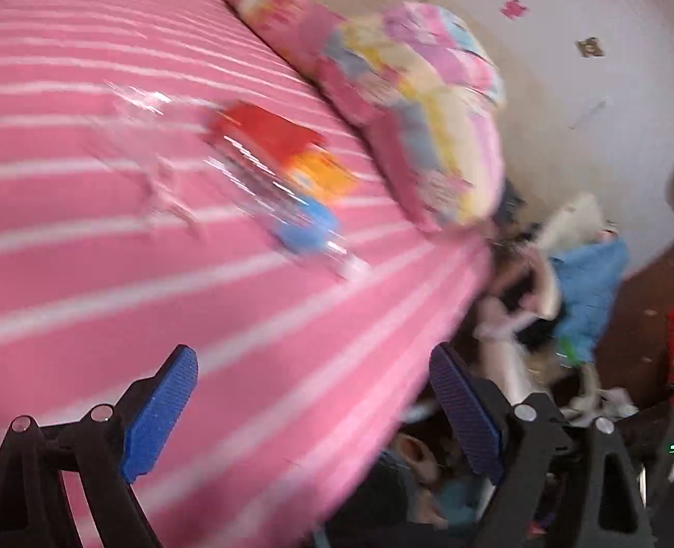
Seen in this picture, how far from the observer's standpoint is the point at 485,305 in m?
1.04

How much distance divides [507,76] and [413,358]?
1.82m

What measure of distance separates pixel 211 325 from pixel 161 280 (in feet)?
0.17

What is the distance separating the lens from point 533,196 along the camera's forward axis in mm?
1537

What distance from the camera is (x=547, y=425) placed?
0.211ft

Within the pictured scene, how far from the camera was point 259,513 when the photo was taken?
18.9cm

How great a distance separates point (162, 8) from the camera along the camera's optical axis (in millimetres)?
453

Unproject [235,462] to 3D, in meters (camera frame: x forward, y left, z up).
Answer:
(0.195, 0.071, -0.139)

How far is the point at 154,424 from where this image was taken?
7.3 centimetres

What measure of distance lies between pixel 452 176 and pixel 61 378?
70.9 cm

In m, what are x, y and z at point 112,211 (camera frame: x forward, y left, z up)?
(0.213, 0.185, 0.050)

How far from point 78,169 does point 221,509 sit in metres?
0.29

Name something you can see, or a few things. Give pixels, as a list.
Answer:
- clear crumpled plastic wrapper [143,130]

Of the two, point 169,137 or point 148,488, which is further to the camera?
point 169,137

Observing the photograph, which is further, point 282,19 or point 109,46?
point 282,19

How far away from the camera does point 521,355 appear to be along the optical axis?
93.7 cm

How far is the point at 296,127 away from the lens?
0.40 meters

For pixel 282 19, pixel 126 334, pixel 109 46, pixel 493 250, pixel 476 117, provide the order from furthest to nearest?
pixel 493 250 > pixel 282 19 > pixel 476 117 > pixel 109 46 > pixel 126 334
